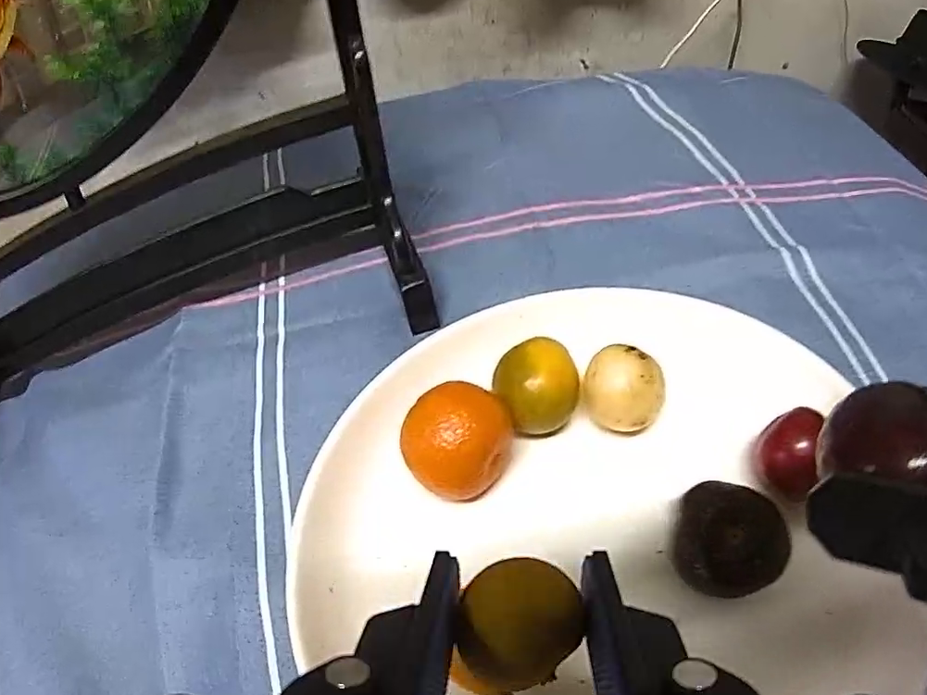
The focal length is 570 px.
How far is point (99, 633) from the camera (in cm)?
20.4
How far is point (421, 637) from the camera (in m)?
0.091
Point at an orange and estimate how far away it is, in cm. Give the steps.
Location: (458, 425)
Edge pixels: (425, 487), (489, 391)
Size in pixels = sqrt((489 - 425)^2 + (487 - 391)^2) = 115 px
Actual size: about 4.4 cm
Depth = focal length * actual size / size in pixels = 570 * 4.4 / 115 = 21.8 cm
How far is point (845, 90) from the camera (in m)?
0.958
